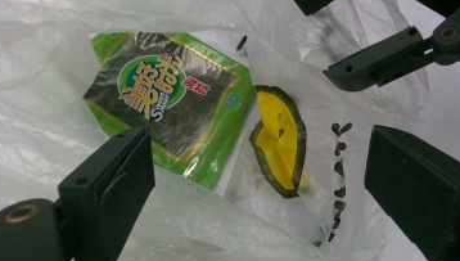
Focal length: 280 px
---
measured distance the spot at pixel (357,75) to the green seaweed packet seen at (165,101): 13.5 centimetres
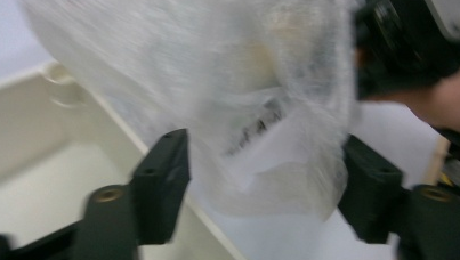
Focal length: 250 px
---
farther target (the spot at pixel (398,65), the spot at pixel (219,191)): The spot at pixel (219,191)
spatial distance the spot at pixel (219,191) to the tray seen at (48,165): 14.1 centimetres
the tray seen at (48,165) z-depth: 20.0 centimetres
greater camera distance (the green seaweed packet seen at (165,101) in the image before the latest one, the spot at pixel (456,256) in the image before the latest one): The green seaweed packet seen at (165,101) in the image before the latest one
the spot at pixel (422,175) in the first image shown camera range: 7.0 centimetres
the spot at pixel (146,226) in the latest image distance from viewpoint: 7.1 centimetres
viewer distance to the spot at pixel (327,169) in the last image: 8.5 centimetres
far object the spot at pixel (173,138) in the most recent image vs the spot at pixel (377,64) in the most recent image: The spot at pixel (377,64) in the most recent image
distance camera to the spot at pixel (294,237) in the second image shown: 23.3 centimetres
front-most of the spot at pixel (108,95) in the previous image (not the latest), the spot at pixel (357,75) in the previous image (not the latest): The spot at pixel (357,75) in the previous image (not the latest)
